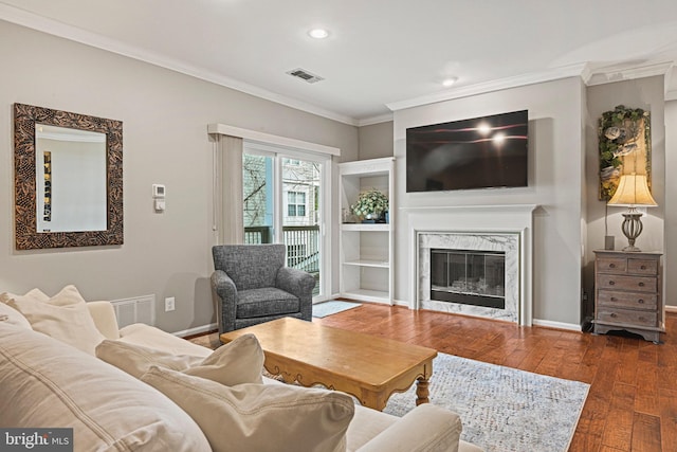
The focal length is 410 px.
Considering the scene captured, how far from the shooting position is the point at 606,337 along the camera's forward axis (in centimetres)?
386

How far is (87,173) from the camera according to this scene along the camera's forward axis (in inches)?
127

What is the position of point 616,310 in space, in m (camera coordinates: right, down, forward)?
(2.57, 0.78, 3.81)

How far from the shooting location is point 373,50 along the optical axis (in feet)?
11.8

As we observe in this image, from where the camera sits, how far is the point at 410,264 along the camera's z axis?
5102mm

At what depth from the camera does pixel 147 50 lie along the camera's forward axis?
357cm

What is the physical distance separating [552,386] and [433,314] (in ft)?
6.96

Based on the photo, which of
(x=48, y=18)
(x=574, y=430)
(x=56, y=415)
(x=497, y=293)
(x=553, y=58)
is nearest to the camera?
(x=56, y=415)

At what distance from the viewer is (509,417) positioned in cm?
231

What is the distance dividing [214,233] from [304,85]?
6.15 feet

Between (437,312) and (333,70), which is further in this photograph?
(437,312)

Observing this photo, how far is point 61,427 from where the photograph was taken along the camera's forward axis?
0.64 m

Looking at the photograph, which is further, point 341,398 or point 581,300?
point 581,300

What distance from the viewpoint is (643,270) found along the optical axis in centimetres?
369

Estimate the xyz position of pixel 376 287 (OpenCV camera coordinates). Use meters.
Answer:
(0.55, 0.90, 6.04)

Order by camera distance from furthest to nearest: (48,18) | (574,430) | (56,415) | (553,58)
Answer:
(553,58) > (48,18) > (574,430) > (56,415)

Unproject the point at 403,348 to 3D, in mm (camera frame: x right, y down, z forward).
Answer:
(363, 684, 2295)

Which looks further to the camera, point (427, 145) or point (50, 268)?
point (427, 145)

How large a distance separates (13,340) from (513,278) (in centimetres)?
433

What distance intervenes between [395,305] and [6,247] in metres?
4.01

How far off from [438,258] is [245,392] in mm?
4338

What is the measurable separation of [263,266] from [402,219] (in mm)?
2037

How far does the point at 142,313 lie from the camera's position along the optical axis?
359 centimetres
